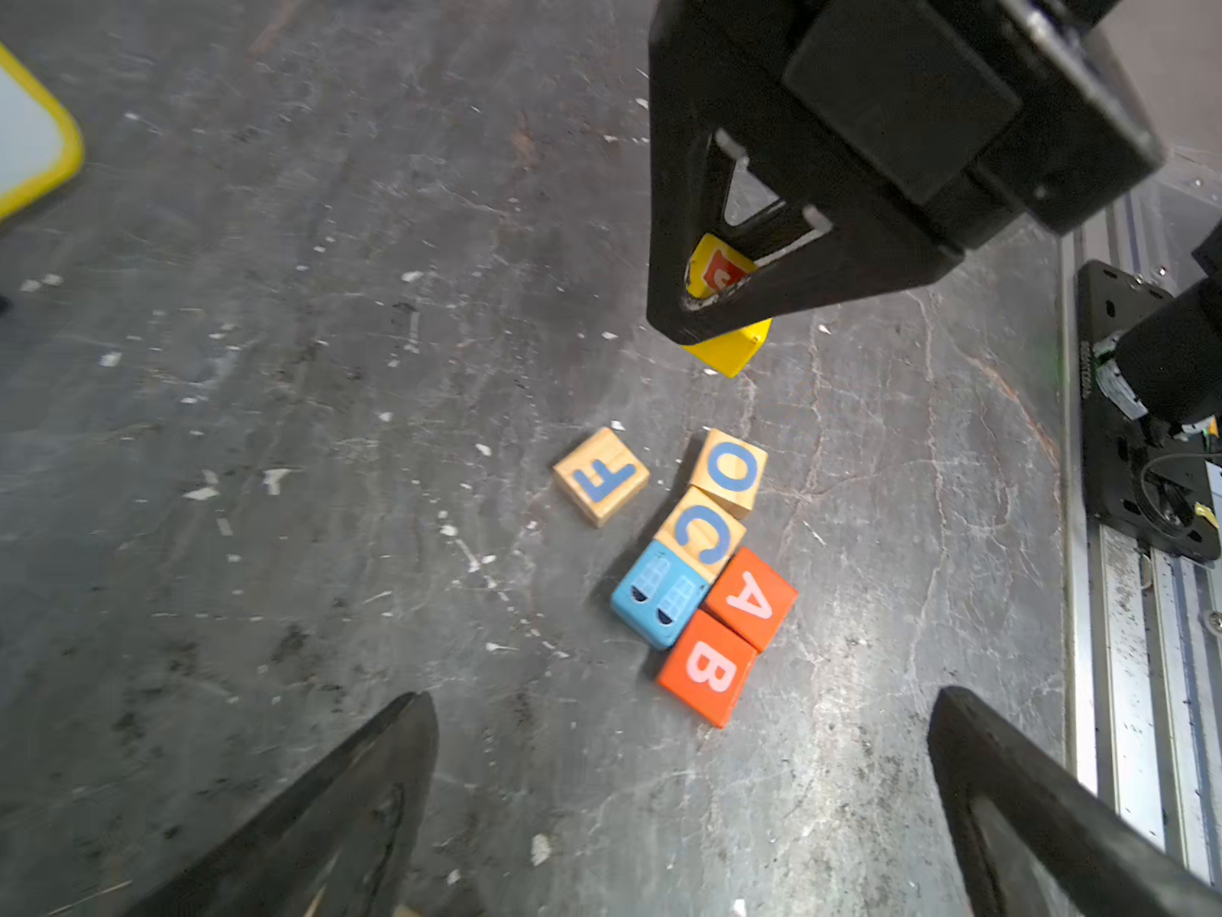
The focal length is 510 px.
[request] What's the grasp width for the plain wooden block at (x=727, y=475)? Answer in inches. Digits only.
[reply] 1.2
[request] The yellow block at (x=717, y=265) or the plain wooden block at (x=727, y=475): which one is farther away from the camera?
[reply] plain wooden block
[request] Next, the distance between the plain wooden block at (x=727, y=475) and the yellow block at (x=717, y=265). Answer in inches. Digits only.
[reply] 4.2
